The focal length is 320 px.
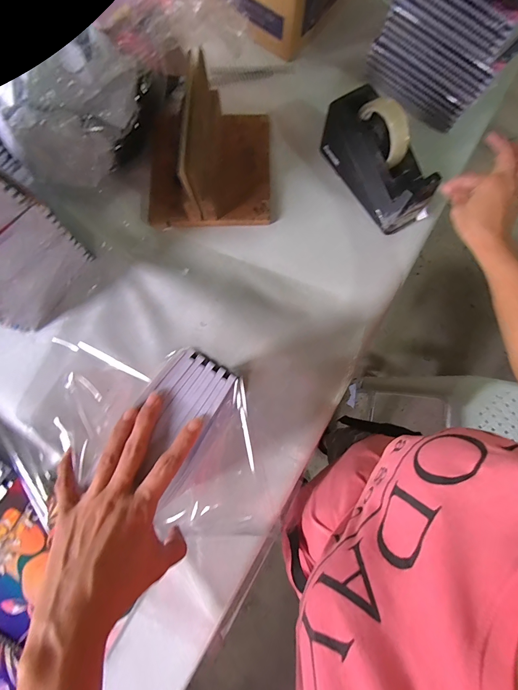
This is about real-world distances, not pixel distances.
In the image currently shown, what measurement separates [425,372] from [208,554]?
1121 millimetres

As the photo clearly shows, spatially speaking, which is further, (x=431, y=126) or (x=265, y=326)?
(x=431, y=126)

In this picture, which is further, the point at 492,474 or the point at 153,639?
the point at 153,639

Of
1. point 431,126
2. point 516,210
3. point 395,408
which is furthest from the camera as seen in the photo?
point 395,408

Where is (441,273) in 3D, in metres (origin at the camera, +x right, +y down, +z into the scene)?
(0.761, -0.297, 1.321)

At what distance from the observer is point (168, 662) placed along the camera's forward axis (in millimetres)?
403

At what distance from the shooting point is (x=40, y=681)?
0.600ft

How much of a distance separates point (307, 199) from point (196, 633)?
648mm

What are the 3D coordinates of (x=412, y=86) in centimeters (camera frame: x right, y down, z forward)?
(26.3, -44.3, 54.2)

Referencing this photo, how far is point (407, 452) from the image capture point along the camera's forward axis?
272 millimetres

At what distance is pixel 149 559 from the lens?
243mm

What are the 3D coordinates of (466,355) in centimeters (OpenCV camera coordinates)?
(86.1, 4.4, 131.0)

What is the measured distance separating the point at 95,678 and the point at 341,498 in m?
0.284

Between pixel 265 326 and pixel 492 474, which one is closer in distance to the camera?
pixel 492 474

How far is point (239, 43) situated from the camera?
1.674 ft

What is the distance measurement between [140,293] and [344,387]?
13.70 inches

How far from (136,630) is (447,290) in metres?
1.447

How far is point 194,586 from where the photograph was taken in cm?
39.7

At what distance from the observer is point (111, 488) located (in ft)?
0.809

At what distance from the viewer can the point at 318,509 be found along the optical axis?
1.355ft

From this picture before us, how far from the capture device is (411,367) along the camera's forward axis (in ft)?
4.111

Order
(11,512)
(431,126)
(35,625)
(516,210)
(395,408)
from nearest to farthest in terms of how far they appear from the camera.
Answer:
(35,625), (516,210), (11,512), (431,126), (395,408)

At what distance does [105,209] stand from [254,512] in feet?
1.747
